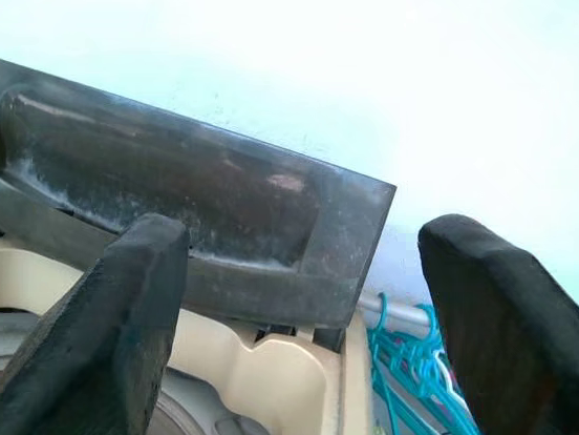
Q1. What is the depth value of the raised dark lid at (x=168, y=198)? (in millimeters) Number only.
A1. 369

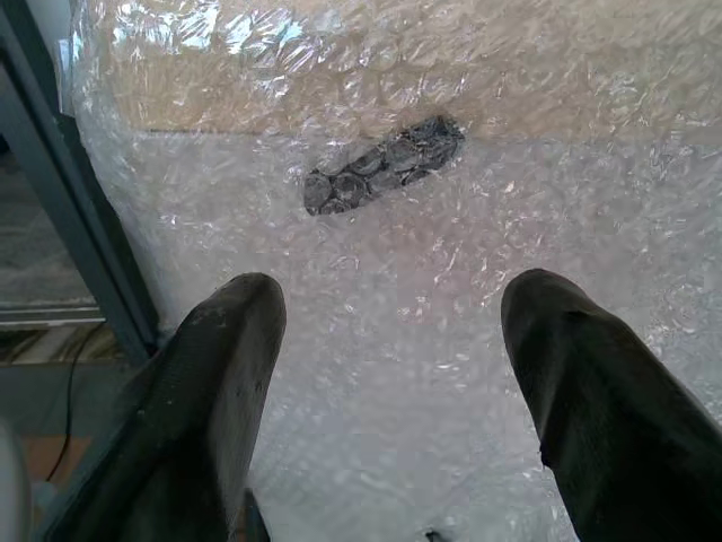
Q2. What is the depth value of pixel (x=507, y=210)? (in millimeters) Number only.
A2. 147

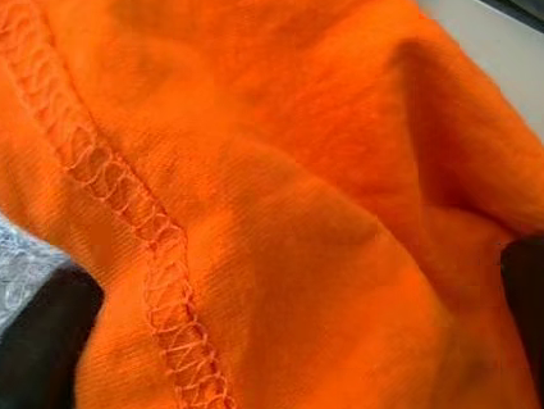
Q3. What is the depth value of the orange cloth at (x=269, y=239)? (in millimeters) Number only.
A3. 66

